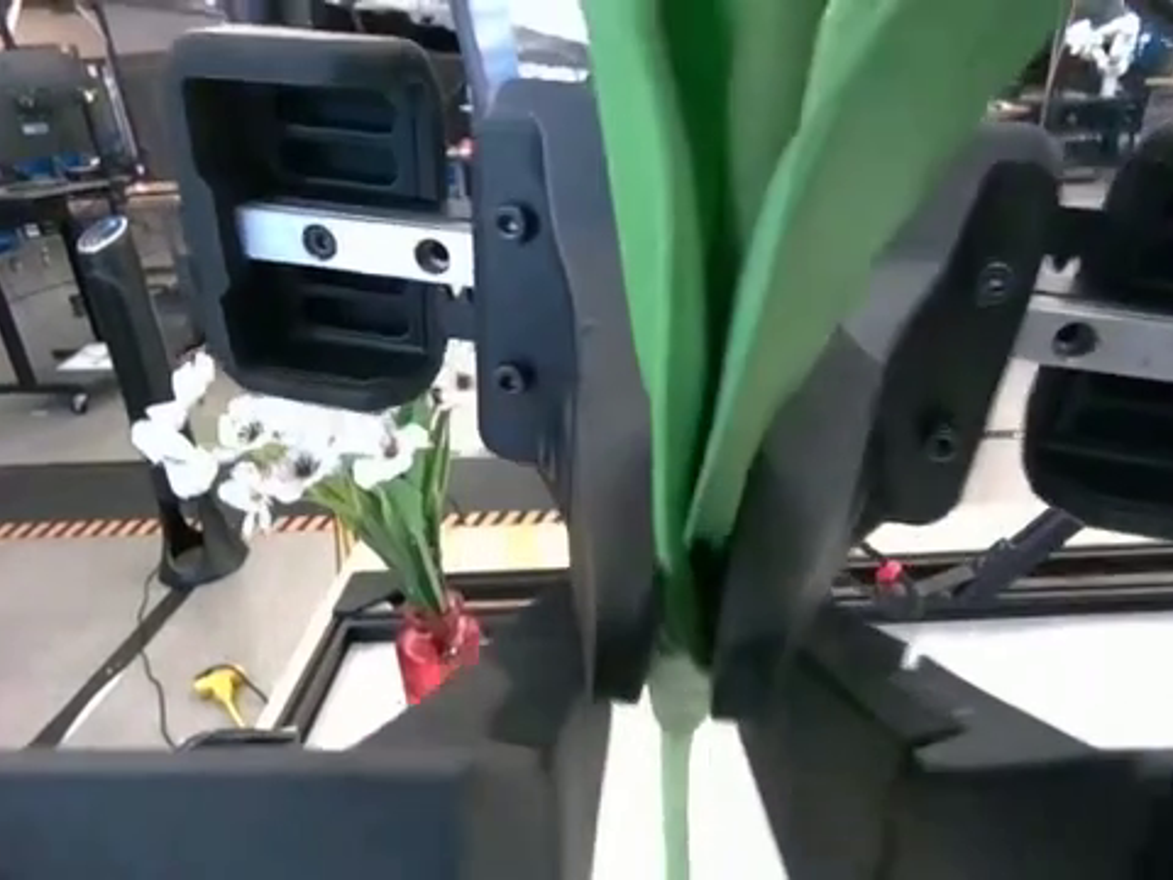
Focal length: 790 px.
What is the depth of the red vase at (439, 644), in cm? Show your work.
Physical span ≈ 5.0 cm
Opposite edges: (398, 660), (480, 630)
Span in the image = √((480 - 398)² + (660 - 630)²) = 87 px
Distance = focal length × physical span / span in the image = 790 × 5.0 / 87 = 45.4 cm
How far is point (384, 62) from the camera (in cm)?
12.4
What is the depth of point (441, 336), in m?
0.151
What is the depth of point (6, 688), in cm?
187.7
